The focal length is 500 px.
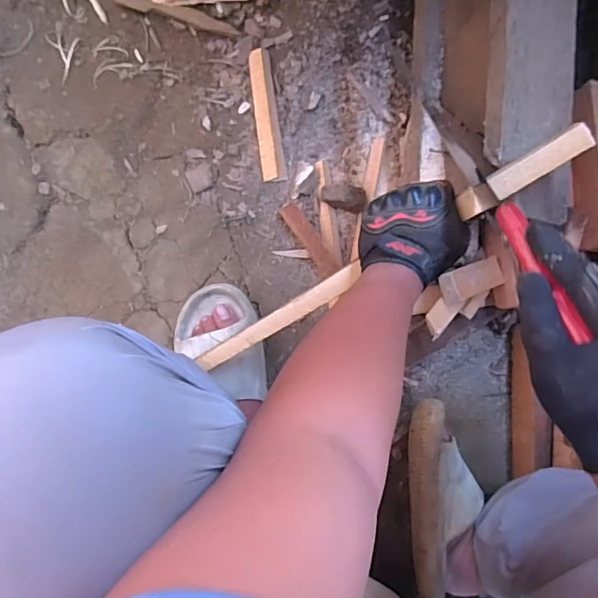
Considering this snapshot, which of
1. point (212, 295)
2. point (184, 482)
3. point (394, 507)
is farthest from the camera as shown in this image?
point (394, 507)

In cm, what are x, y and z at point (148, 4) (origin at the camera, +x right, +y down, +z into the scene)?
(-20.3, -39.8, 71.1)

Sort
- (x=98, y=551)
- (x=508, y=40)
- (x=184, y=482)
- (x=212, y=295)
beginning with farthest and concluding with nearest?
1. (x=212, y=295)
2. (x=508, y=40)
3. (x=184, y=482)
4. (x=98, y=551)

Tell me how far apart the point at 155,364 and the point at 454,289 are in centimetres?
47.7

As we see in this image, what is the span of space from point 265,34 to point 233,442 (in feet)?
2.066

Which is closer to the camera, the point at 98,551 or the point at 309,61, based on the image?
the point at 98,551

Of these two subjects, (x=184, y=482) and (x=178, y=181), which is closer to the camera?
(x=184, y=482)

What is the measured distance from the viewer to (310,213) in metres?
0.735

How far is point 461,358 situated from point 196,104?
1.773 ft

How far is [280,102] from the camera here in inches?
28.85

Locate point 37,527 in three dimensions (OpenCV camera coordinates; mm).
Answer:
(-106, 93, 203)

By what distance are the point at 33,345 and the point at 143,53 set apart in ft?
2.033

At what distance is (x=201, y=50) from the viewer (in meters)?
0.723

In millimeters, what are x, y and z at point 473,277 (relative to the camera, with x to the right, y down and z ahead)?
(233, -28, 656)

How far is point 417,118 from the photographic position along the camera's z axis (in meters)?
0.667

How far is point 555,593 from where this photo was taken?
437 millimetres

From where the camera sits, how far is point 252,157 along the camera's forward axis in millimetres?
730

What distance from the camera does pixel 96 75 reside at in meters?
0.717

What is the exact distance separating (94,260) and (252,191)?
24.0 centimetres

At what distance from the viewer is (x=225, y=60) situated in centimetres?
72.4

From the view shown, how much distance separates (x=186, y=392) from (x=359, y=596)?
0.138 m

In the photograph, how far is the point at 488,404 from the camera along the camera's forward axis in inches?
29.97

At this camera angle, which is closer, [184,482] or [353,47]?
[184,482]
